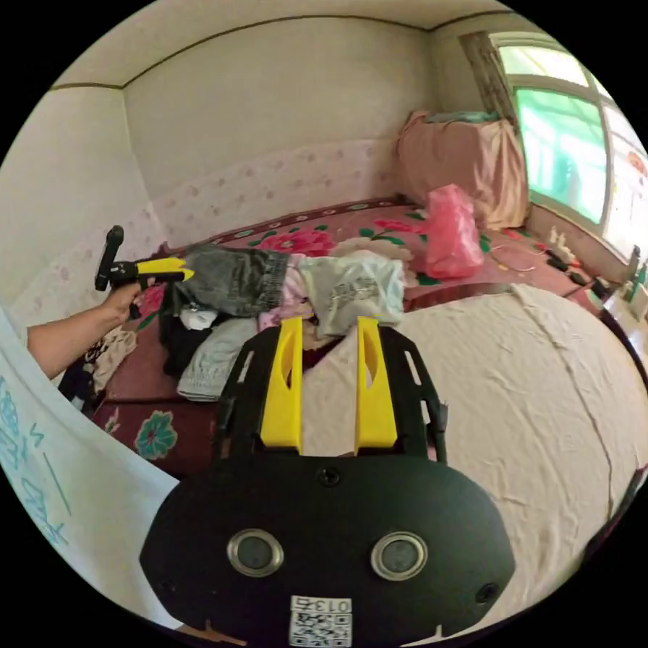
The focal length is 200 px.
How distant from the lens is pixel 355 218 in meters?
1.266

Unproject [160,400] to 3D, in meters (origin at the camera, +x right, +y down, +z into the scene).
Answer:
(-0.500, 0.234, 0.476)

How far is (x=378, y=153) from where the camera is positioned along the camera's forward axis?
1.289 meters

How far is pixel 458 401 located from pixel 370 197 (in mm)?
1743

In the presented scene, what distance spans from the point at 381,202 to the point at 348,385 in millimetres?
1589

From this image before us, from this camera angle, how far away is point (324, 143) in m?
1.204

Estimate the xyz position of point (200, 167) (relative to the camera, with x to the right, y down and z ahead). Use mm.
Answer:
(-956, -1205, 1109)

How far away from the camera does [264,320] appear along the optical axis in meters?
0.544

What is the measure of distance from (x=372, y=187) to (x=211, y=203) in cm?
134.0

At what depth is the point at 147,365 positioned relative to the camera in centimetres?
58.4

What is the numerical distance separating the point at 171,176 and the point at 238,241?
2.851 feet

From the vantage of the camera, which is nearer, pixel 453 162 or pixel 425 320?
pixel 425 320

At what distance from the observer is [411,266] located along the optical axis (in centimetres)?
77.1

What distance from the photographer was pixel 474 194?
0.902 metres

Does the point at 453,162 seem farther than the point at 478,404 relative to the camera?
Yes

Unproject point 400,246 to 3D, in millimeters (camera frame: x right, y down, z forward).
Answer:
(372, -375, 906)

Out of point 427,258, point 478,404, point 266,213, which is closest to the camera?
point 478,404

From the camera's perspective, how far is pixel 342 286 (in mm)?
513

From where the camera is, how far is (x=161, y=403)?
0.466m

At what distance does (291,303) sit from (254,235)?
3.420 feet

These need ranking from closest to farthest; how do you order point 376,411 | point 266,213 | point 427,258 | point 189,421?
1. point 376,411
2. point 189,421
3. point 427,258
4. point 266,213

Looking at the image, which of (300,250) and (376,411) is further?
(300,250)

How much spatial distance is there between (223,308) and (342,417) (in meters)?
0.428
